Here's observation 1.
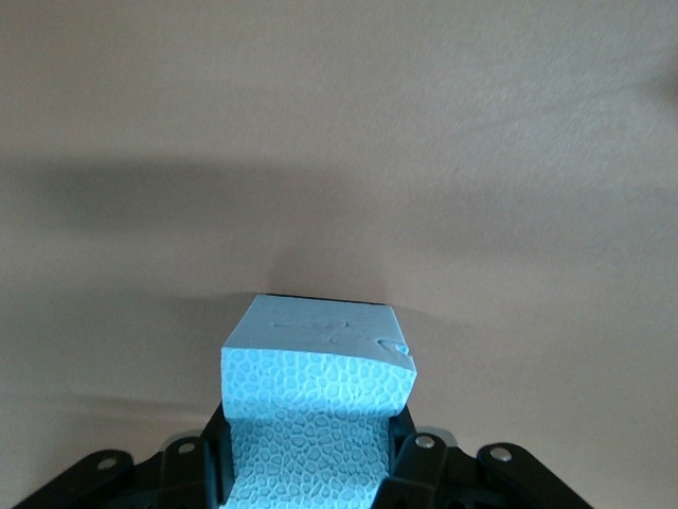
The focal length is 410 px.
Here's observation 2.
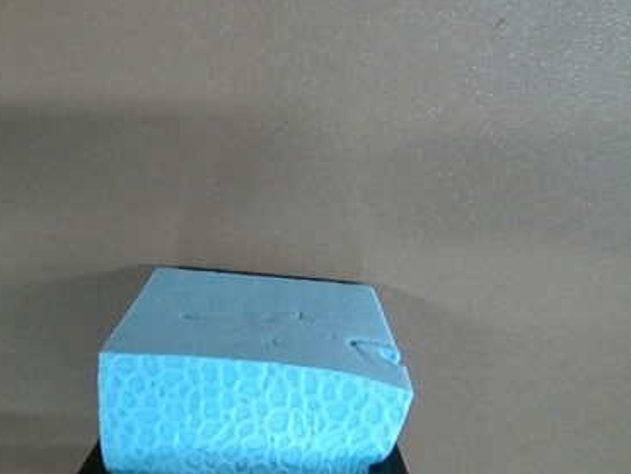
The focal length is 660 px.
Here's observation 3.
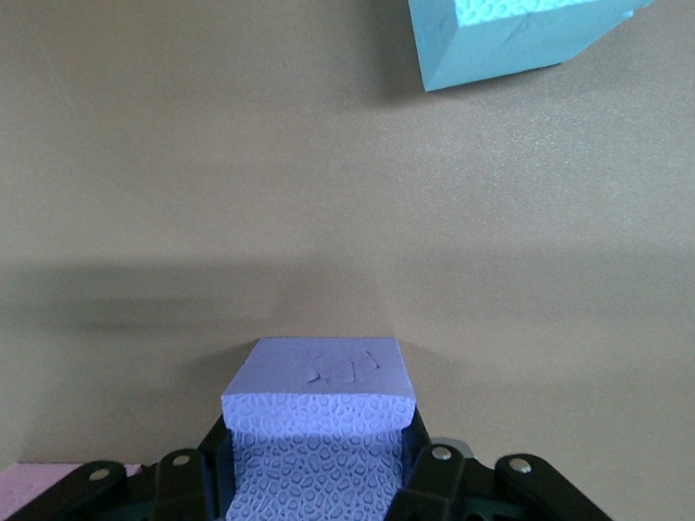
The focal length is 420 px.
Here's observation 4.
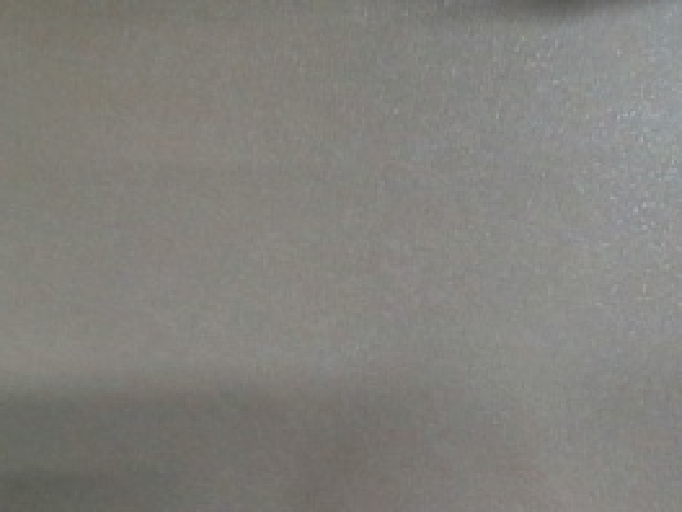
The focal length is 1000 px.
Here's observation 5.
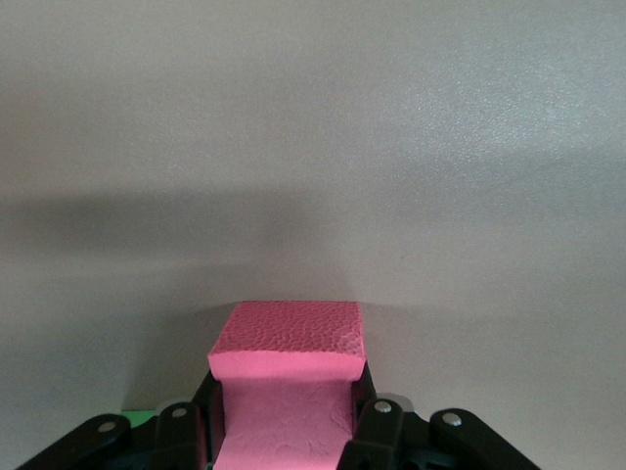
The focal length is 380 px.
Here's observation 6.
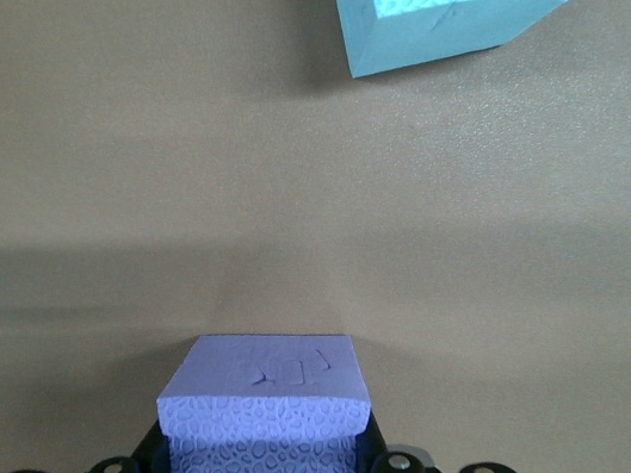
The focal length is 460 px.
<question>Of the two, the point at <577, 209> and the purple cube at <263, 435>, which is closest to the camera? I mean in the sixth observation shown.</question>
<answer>The purple cube at <263, 435> is in front.</answer>
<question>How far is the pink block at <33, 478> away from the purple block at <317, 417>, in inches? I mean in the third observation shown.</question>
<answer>The distance is about 6 in.</answer>
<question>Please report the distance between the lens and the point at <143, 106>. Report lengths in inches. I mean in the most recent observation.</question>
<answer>Its depth is about 7 in.</answer>
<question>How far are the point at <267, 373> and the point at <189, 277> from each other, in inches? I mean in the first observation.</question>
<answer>Roughly 3 in.</answer>
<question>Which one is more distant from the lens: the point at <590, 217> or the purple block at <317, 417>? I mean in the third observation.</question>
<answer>Probably the point at <590, 217>.</answer>
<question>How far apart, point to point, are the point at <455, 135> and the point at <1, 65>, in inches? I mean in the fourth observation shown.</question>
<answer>Straight line: 3 in.</answer>
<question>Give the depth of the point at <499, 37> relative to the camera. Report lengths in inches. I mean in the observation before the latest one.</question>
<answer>I'd estimate 6 in.</answer>
